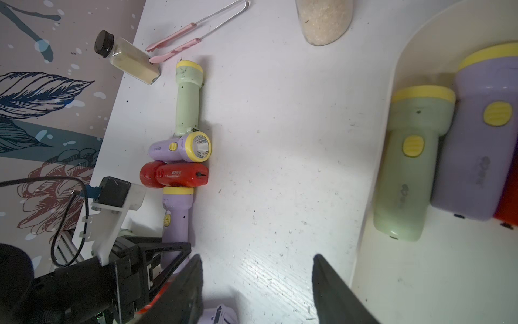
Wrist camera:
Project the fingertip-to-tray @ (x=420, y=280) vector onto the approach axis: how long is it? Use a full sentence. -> The tray @ (x=420, y=280) lies ahead of the gripper tips, along the gripper axis, by 0.041 m.
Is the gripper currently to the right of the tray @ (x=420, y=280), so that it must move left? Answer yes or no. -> No
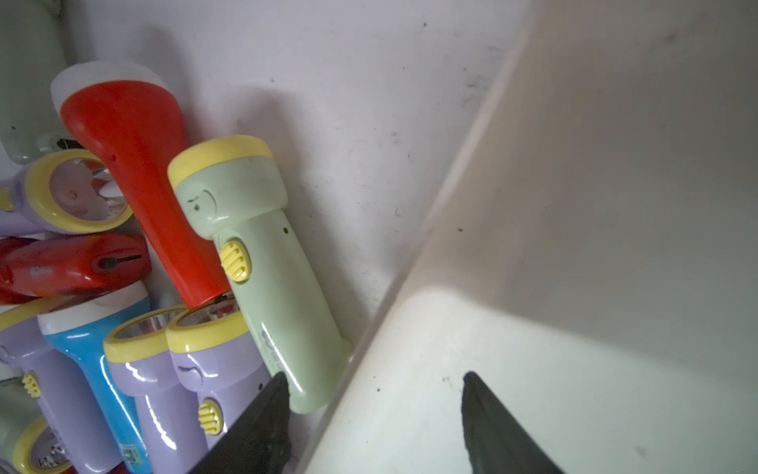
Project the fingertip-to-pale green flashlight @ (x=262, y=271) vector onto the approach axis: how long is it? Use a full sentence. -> The pale green flashlight @ (x=262, y=271) lies ahead of the gripper tips, along the gripper axis, by 0.034 m.
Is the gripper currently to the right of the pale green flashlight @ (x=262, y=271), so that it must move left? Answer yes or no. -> Yes
